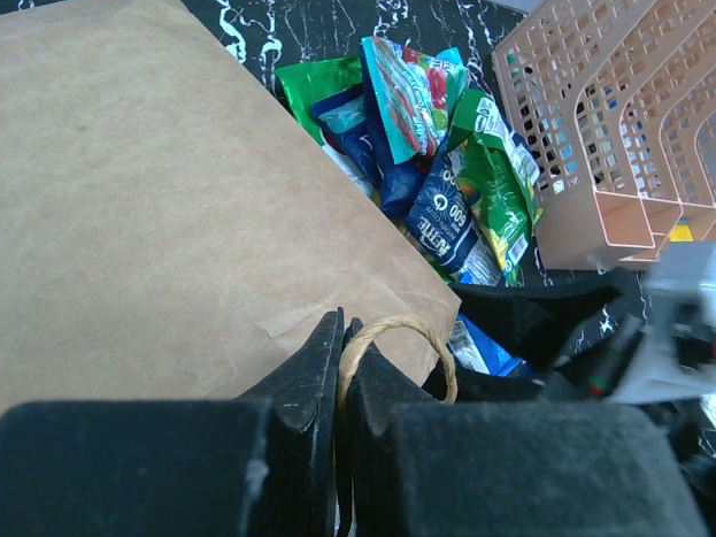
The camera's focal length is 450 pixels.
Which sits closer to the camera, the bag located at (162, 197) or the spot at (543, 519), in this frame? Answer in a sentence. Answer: Between the bag located at (162, 197) and the spot at (543, 519), the one that comes first in depth is the spot at (543, 519).
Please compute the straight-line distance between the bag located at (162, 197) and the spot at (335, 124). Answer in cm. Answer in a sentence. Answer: The bag located at (162, 197) and the spot at (335, 124) sit about 27.0cm from each other.
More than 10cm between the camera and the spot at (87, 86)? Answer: Yes
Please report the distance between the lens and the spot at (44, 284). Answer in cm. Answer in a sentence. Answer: The spot at (44, 284) has a depth from the camera of 17.2cm.
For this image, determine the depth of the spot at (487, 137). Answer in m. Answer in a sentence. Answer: Along the camera's viewing axis, the spot at (487, 137) is 0.422m out.
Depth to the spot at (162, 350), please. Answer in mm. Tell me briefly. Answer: Measured from the camera, the spot at (162, 350) is 180mm away.
